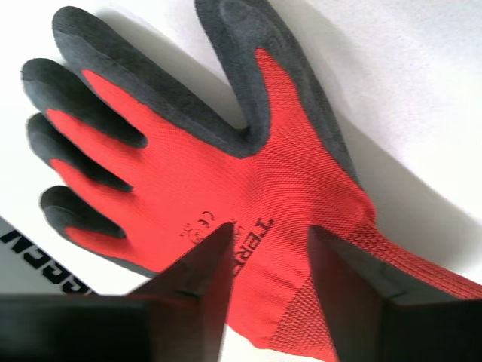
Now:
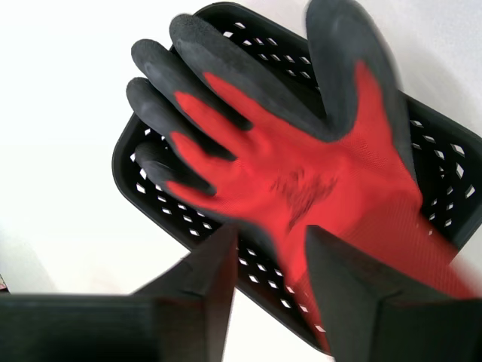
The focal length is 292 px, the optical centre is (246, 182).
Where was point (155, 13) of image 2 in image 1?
out of view
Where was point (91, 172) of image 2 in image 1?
out of view
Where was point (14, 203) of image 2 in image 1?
out of view
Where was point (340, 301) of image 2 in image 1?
on the gripper
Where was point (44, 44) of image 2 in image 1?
out of view
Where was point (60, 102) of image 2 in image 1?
out of view
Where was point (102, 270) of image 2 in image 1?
out of view
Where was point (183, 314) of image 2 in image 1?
on the gripper
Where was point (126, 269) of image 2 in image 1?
out of view
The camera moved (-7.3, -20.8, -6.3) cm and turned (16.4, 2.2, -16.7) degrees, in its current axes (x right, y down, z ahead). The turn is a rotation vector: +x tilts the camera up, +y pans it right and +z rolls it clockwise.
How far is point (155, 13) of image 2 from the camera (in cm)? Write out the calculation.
Same point in image 1: out of view, so can't triangulate
Depth ~ 22.5 cm
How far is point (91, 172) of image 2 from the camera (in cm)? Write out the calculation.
Same point in image 1: out of view, so can't triangulate
Depth ~ 24.6 cm
